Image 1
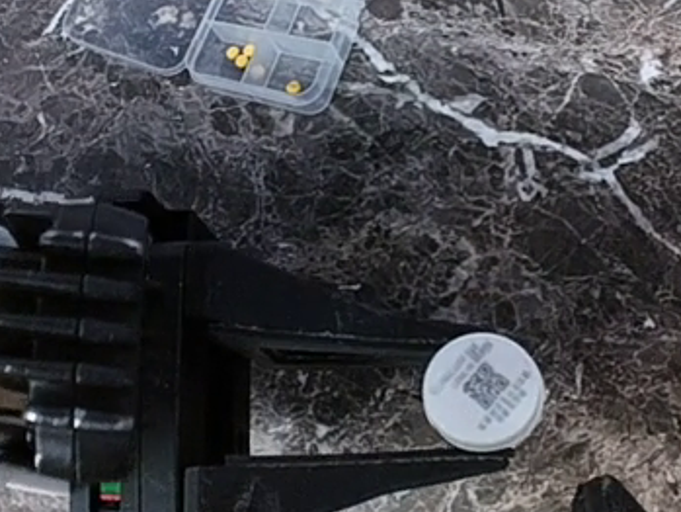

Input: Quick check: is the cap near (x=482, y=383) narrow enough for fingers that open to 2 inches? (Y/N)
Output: Y
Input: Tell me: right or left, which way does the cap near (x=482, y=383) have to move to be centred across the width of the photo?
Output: left
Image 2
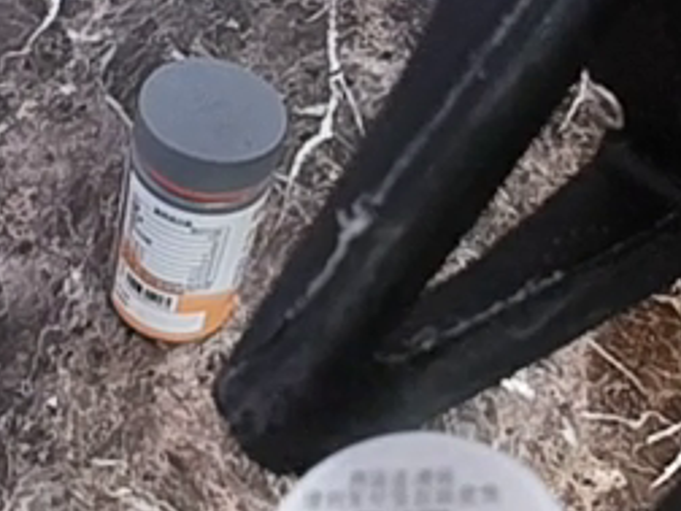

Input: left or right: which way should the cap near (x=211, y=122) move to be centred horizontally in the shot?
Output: right
